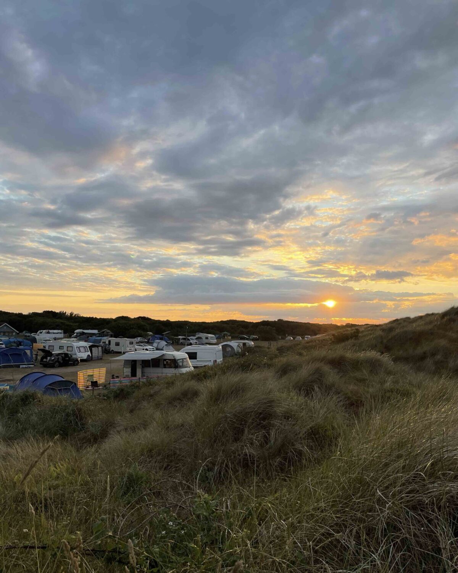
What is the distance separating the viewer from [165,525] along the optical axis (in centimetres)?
290

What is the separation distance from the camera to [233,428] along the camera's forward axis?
220 inches

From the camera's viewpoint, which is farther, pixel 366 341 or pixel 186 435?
pixel 366 341

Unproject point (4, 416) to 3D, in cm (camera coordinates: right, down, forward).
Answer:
(-644, 373, 1059)

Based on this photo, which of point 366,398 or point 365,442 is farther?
point 366,398

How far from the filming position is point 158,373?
888 inches

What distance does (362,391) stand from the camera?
787cm

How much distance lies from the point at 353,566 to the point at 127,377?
22.0 metres

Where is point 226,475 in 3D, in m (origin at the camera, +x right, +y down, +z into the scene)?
(-0.03, 2.43, 4.75)

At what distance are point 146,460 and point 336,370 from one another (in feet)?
21.4

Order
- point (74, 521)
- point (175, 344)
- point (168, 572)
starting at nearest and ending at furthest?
1. point (168, 572)
2. point (74, 521)
3. point (175, 344)

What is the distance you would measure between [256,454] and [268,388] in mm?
2185

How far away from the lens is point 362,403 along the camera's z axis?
7.32 metres

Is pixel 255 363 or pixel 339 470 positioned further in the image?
pixel 255 363

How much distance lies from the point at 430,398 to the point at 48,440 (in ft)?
23.2

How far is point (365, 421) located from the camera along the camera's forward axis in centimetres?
472

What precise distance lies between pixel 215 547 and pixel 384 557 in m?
1.13

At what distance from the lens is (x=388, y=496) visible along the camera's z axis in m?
2.76

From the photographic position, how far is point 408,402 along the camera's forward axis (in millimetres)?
5734

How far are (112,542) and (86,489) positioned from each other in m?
1.52

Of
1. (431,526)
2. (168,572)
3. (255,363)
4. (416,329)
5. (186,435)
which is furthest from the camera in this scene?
(416,329)

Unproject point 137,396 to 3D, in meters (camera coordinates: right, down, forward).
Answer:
(-3.22, 3.88, 13.01)

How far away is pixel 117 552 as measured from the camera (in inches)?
103
